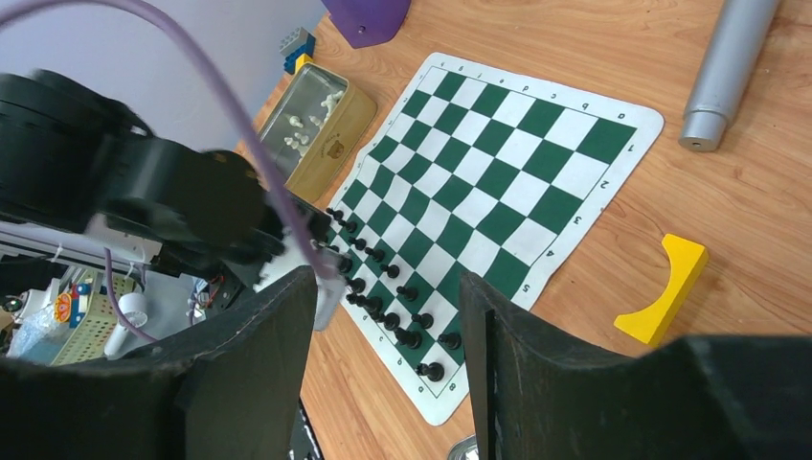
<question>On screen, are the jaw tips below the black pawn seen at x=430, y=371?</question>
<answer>No.</answer>
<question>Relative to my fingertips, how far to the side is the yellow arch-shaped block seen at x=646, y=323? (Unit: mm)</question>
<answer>For the yellow arch-shaped block seen at x=646, y=323: 169 mm right.</answer>
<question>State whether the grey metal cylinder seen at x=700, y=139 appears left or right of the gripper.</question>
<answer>For the grey metal cylinder, it's right.</answer>
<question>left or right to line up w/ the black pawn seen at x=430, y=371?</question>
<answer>It's right for the black pawn seen at x=430, y=371.</answer>
